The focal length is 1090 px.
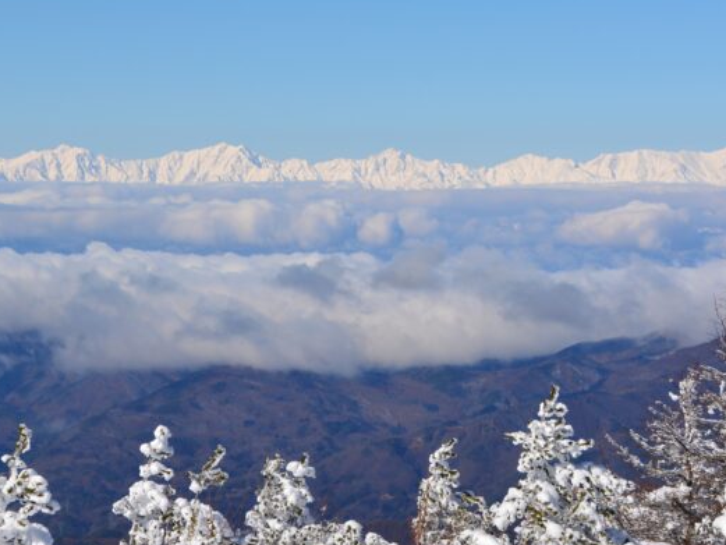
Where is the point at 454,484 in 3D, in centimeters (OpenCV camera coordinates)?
(261, 604, 3156)

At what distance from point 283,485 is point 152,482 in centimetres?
822

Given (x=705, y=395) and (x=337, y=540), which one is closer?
(x=705, y=395)

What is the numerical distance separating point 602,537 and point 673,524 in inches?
247

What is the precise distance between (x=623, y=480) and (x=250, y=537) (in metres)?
13.0

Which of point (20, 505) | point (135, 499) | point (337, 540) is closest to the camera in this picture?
point (20, 505)

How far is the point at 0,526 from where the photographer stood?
20966 mm

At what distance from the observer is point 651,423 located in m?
27.1

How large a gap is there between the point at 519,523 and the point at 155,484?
385 inches

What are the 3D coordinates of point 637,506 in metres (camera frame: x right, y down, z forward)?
(7.05, 6.01, 28.67)

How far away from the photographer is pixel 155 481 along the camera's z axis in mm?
30448

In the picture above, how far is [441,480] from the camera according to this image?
1231 inches

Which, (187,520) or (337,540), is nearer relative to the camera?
(187,520)

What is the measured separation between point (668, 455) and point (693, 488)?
102cm

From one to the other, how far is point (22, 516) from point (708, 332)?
18.3 metres

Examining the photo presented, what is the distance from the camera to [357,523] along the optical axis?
35.3 meters

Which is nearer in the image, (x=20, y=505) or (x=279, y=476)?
(x=20, y=505)

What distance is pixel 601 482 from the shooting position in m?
25.7

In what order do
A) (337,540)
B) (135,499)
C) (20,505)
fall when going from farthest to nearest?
(337,540), (135,499), (20,505)

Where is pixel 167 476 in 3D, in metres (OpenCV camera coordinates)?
(-5.20, 5.40, 28.94)

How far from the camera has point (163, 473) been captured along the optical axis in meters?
28.9

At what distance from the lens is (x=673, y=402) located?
33.9 metres

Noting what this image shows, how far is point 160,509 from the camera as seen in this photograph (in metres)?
28.2
